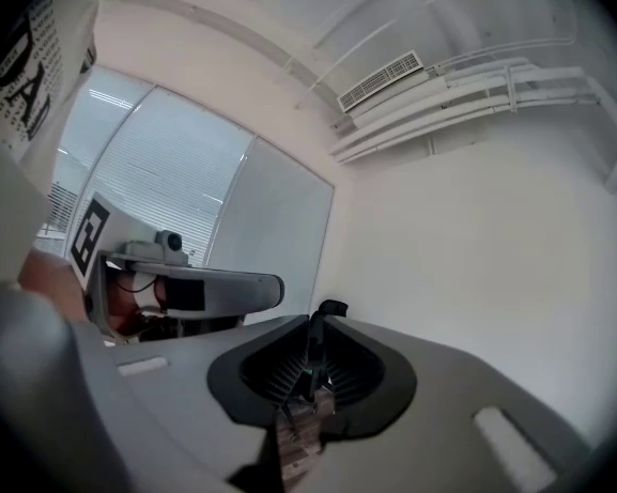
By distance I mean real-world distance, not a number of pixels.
As the crow flies, the spot at (427, 289) to the spot at (240, 270) is 1.52 metres.
Between the spot at (366, 170) and the spot at (427, 289), the lens is nearest to the spot at (427, 289).
Looking at the spot at (298, 229) and the spot at (241, 236), what sits nearer the lens is the spot at (241, 236).
Out of the spot at (240, 270) and the spot at (289, 206), the one further from the camera is the spot at (289, 206).
The camera is separated from the spot at (203, 121) by 1.02 metres.
The spot at (298, 229) lies at a distance from the spot at (366, 170) of about 1.27 metres.
